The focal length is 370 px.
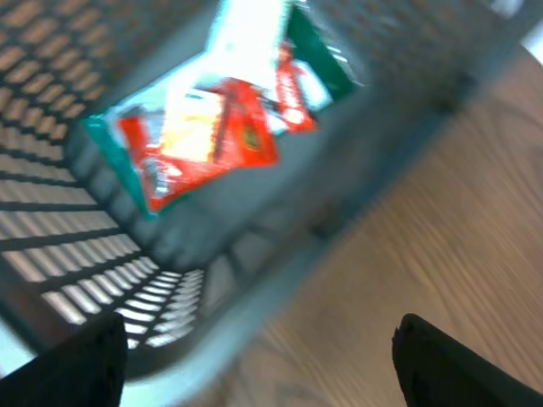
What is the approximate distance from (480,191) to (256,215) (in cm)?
30.7

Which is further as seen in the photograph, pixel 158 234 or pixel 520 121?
pixel 520 121

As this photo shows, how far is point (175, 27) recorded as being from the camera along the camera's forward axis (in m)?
0.43

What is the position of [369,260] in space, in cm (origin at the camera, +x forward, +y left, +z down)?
(47.8, -12.5, 7.4)

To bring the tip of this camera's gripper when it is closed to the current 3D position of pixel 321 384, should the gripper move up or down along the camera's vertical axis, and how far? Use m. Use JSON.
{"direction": "down", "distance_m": 0.192}

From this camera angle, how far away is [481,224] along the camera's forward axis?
1.627 feet

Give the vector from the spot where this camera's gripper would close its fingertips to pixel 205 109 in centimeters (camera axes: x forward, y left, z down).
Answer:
(27.7, 6.3, -13.0)

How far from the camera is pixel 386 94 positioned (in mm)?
455

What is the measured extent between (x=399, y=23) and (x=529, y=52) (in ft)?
0.85

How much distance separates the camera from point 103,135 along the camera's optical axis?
0.42 metres

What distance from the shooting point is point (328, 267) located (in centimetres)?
47.2

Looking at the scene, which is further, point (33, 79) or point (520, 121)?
point (520, 121)

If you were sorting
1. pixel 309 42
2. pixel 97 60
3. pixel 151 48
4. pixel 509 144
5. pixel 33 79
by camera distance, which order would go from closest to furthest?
pixel 33 79
pixel 97 60
pixel 151 48
pixel 309 42
pixel 509 144

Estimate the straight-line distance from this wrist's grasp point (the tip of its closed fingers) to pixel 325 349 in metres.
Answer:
0.40

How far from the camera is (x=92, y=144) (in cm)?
42.3

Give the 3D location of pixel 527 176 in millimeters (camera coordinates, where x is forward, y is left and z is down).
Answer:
(508, -348, -36)

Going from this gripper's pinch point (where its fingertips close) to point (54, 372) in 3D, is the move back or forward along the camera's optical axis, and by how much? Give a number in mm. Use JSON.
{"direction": "back", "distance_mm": 30}

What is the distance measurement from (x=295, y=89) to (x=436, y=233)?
261 millimetres

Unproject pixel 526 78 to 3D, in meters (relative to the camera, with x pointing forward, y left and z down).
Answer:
(0.522, -0.356, -0.175)

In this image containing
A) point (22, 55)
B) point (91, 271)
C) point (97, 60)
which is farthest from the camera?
point (97, 60)

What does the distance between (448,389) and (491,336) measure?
1.639ft

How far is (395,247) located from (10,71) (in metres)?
0.46

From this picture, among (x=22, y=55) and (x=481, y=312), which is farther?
(x=481, y=312)

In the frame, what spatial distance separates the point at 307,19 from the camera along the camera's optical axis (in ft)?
1.52

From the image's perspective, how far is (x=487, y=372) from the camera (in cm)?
6.5

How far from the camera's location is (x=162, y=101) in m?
0.42

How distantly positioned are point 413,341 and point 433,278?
44.0cm
